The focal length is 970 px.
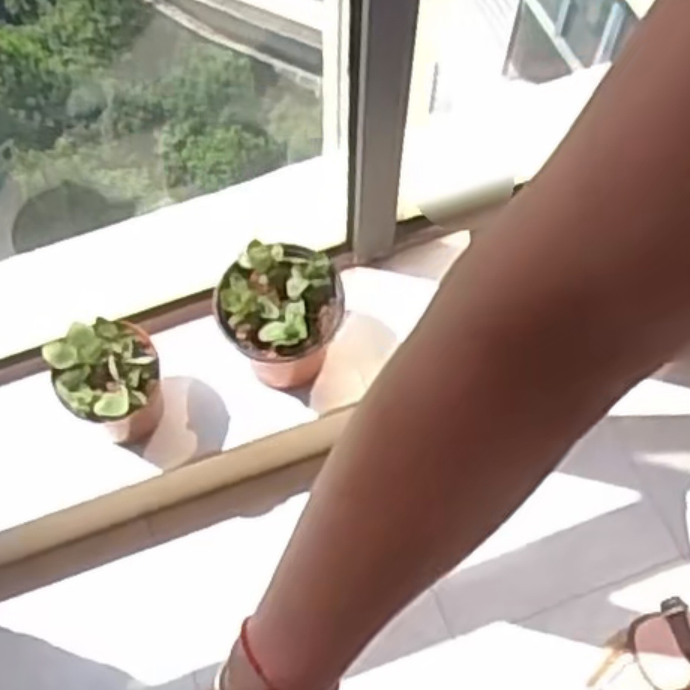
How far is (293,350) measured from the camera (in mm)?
1040

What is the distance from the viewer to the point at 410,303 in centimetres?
121.6

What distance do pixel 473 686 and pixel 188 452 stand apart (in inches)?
16.66

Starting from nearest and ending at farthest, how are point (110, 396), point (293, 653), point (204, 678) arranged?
point (293, 653), point (110, 396), point (204, 678)

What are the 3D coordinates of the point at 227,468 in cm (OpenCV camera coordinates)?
(-14.0, 14.6, 114.5)

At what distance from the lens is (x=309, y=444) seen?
116.6 centimetres

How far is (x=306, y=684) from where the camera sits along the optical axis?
1.353 ft

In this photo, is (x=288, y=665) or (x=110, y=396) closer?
(x=288, y=665)

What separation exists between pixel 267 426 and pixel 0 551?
0.34 metres

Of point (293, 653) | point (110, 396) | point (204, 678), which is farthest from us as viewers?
point (204, 678)

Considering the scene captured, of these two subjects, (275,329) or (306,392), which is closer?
(275,329)

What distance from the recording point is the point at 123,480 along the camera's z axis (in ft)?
3.64

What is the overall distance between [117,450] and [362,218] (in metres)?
0.41

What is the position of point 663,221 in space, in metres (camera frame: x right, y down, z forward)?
(0.082, -0.032, 0.257)

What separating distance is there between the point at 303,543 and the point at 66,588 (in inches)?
34.88

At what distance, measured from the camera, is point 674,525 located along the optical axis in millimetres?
1203

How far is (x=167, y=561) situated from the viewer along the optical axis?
1188 millimetres

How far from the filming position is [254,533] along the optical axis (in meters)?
1.21

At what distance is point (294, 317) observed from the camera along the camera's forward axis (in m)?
1.04

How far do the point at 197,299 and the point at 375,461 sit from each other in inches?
32.91

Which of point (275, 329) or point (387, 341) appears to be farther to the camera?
point (387, 341)

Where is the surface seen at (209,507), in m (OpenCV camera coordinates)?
(-0.168, 0.200, 1.193)

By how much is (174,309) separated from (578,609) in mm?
594
